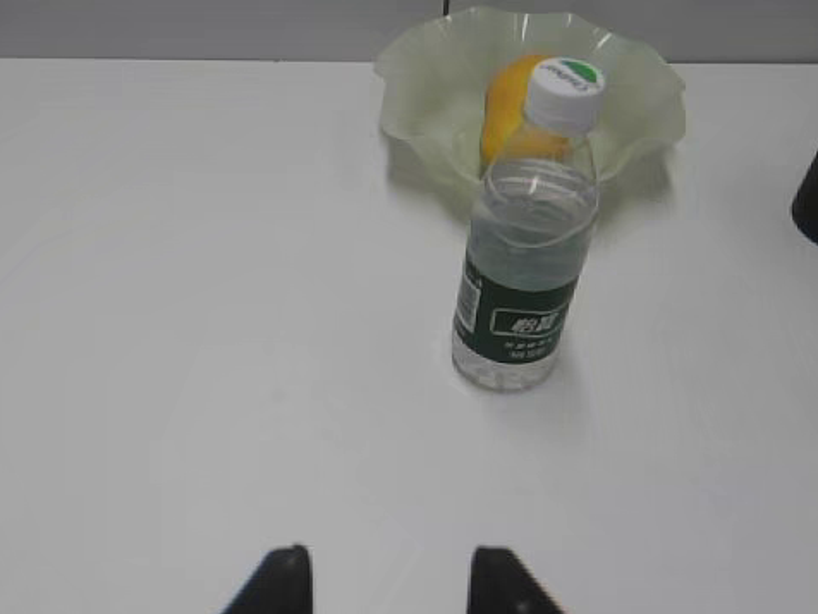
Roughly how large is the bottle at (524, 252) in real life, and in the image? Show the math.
Physical span ≈ 16.6 cm
Endpoints: (493, 387), (570, 61)
Span in the image = √((570 − 493)² + (387 − 61)²) = 335 px
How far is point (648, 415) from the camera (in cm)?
44.8
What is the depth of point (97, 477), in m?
0.410
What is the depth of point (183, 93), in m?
0.649
